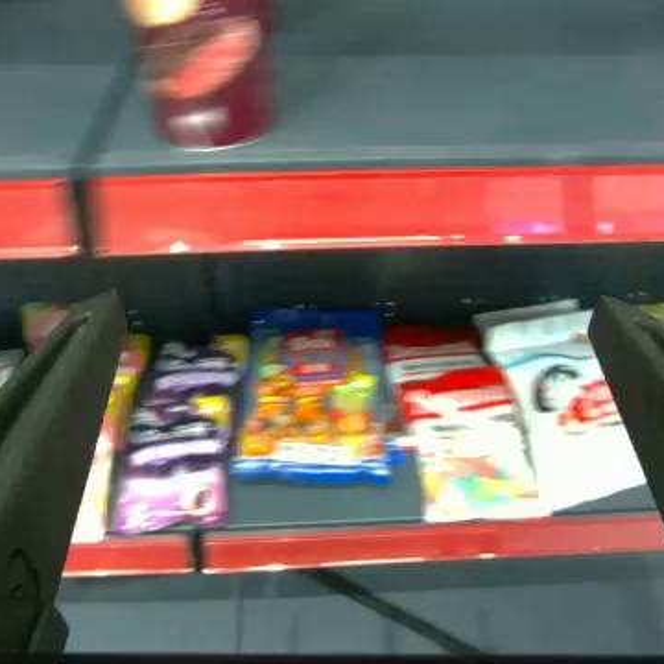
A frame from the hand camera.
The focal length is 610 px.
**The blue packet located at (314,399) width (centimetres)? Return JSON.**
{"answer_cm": 15.6}

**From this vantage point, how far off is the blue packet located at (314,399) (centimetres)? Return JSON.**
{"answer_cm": 67.6}

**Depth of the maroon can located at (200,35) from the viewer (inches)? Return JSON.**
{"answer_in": 11.1}

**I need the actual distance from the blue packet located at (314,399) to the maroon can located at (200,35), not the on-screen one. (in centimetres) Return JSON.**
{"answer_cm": 44.8}

